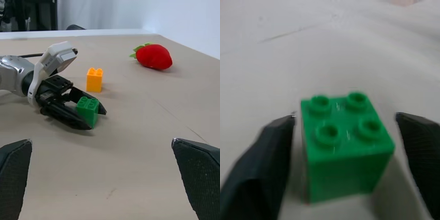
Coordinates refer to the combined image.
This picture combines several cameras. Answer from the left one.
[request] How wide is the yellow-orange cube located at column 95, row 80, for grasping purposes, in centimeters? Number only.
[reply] 3.0
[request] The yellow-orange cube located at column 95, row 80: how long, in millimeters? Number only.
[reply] 47
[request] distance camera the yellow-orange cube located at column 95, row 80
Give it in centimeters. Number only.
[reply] 40.4
